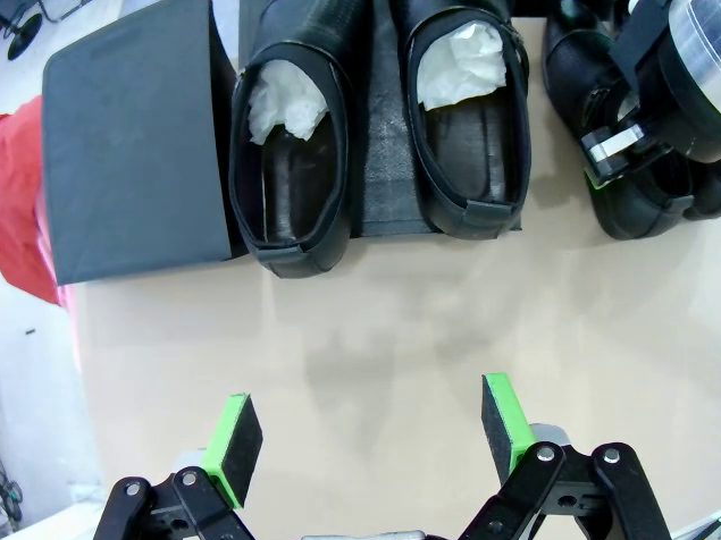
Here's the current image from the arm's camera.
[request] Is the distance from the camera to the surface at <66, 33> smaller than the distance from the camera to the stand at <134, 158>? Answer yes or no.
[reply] No
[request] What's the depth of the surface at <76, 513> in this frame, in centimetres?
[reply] The camera is 120 centimetres from the surface at <76, 513>.
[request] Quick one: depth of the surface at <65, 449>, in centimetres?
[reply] 139 centimetres, roughly.
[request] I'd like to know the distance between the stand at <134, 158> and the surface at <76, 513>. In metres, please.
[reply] ~1.73 metres
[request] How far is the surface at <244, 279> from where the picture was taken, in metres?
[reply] The surface at <244, 279> sits about 0.38 metres away.
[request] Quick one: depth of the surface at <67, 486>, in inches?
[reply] It's roughly 54 inches from the lens.
